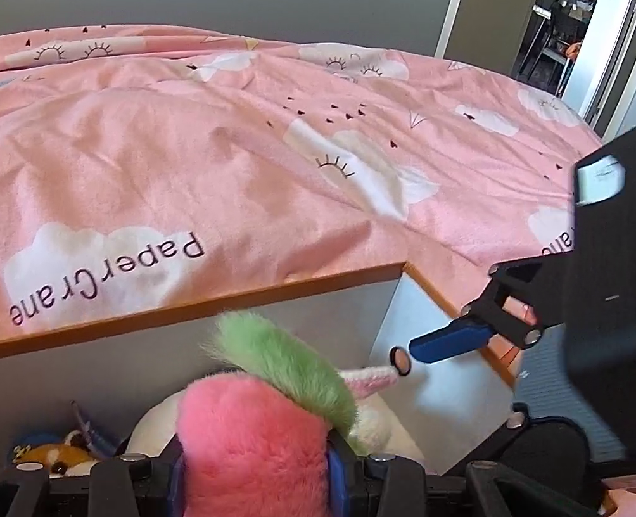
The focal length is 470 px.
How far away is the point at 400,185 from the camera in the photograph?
568 millimetres

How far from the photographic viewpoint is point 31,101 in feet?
1.845

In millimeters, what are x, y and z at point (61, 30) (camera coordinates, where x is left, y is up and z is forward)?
(492, 485, 775)

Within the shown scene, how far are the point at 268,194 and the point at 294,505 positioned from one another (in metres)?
0.359

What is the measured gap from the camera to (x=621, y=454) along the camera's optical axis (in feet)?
0.398

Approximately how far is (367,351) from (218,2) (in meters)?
1.714

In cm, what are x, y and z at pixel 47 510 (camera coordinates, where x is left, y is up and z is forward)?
(5.2, -4.8, 7.1)

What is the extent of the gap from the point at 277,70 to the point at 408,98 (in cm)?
28.3

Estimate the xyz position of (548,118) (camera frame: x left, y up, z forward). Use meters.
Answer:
(-0.579, 0.363, 1.047)

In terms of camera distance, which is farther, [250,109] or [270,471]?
[250,109]

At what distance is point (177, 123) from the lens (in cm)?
46.5

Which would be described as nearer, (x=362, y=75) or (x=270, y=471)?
(x=270, y=471)

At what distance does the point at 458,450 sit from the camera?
303 millimetres

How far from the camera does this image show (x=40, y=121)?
41.3cm

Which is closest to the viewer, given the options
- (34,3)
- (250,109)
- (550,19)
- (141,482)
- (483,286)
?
(141,482)

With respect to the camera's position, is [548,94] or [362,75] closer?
[362,75]

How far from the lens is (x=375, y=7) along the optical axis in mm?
1807

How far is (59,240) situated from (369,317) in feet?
0.833

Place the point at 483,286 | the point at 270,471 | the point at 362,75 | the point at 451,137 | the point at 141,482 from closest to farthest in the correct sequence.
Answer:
the point at 141,482, the point at 270,471, the point at 483,286, the point at 451,137, the point at 362,75

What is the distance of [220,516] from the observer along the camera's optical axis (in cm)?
10.7

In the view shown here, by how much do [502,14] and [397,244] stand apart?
2.140 meters

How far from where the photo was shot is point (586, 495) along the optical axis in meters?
0.125

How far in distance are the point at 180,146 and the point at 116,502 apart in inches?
16.76
